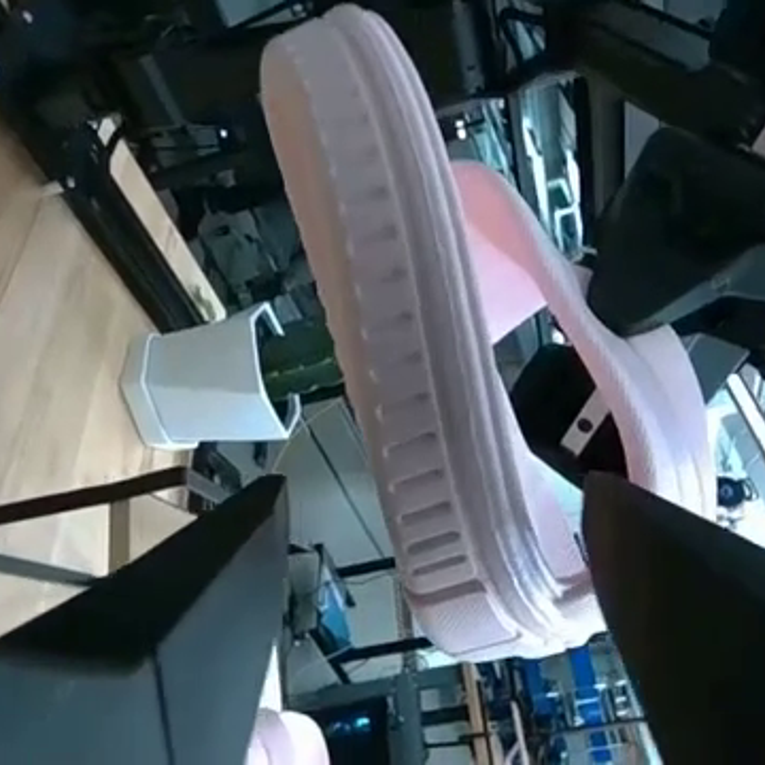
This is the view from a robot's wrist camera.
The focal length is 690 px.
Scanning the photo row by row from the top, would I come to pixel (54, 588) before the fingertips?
No.
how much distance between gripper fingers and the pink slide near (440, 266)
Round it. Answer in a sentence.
The distance separating the pink slide near (440, 266) from the fingertips is 4 cm.
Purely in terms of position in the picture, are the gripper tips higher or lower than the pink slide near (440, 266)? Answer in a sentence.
In the picture, the gripper tips appear lower than the pink slide near (440, 266).
